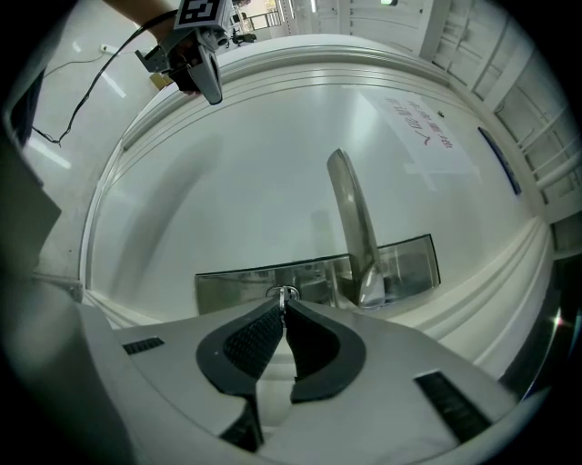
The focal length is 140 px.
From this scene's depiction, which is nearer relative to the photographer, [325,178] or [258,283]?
[258,283]

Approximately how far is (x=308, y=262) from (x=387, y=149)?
0.754 ft

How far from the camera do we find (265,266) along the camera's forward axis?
16.2 cm

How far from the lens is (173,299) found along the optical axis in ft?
0.548

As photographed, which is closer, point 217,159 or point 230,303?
point 230,303

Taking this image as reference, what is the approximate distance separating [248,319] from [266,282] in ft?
0.293

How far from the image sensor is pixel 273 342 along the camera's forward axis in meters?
0.081

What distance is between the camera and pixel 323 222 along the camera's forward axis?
169 mm

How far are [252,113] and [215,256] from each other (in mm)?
320

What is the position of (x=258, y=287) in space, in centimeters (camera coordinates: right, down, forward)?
(-3.7, 6.7, 15.2)

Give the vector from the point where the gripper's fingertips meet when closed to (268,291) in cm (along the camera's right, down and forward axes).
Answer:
(-1.8, 1.7, 4.3)

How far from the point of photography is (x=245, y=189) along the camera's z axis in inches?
7.80

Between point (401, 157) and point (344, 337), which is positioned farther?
point (401, 157)

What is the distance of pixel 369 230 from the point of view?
8.9cm

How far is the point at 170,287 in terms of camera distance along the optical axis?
173 mm

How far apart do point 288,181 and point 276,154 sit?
0.059 m

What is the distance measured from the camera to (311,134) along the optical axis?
21.1 centimetres

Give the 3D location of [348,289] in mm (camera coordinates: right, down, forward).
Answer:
(61, 61, 130)

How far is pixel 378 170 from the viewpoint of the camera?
17.8 centimetres

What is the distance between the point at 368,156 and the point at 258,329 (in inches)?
10.01

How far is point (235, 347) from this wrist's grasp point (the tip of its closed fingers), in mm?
60

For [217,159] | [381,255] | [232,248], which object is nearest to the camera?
[381,255]

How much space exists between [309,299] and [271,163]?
20.1cm

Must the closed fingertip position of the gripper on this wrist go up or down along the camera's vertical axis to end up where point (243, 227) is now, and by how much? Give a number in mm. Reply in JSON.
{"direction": "up", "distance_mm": 57}

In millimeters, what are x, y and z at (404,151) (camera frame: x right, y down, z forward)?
(201, -140, 181)

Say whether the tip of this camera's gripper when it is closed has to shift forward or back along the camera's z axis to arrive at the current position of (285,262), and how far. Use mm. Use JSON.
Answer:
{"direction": "forward", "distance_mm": 55}

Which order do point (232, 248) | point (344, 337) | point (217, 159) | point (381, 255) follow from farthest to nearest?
point (217, 159), point (232, 248), point (381, 255), point (344, 337)
